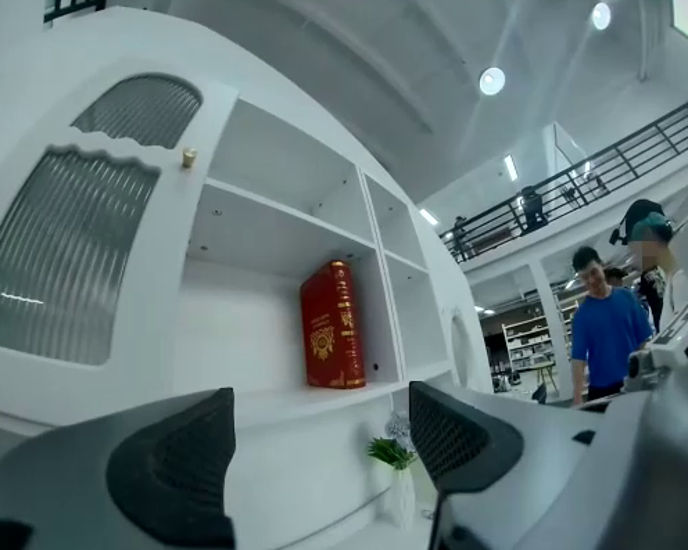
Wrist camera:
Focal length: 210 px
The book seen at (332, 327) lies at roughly 44 cm from the camera.
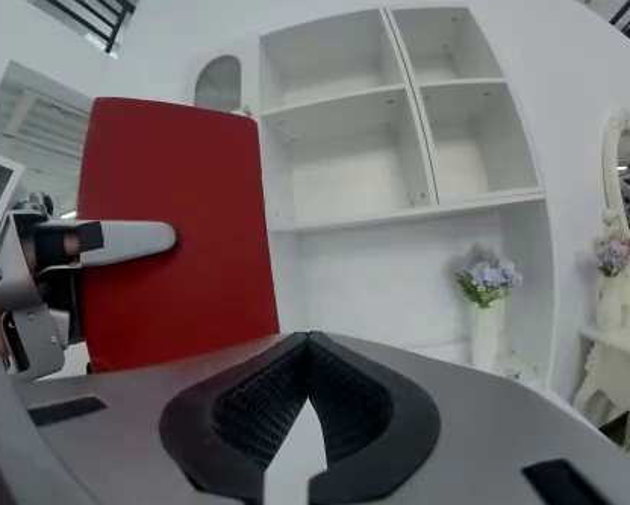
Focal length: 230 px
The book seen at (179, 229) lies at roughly 18 cm from the camera.
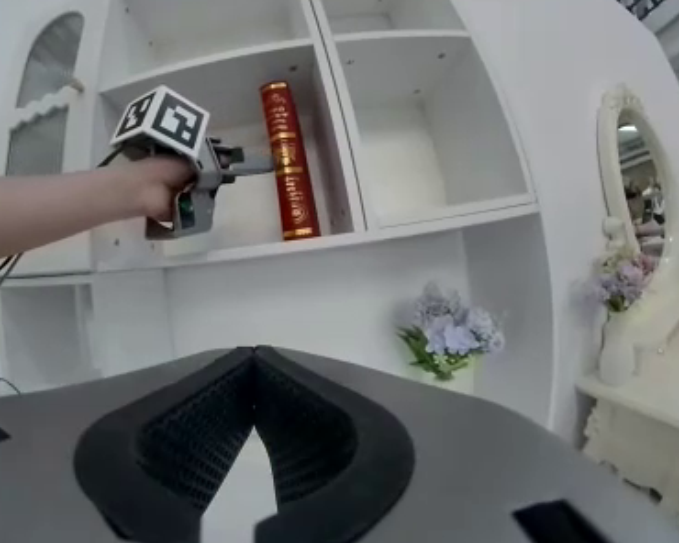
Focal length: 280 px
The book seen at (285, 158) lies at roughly 39 cm from the camera.
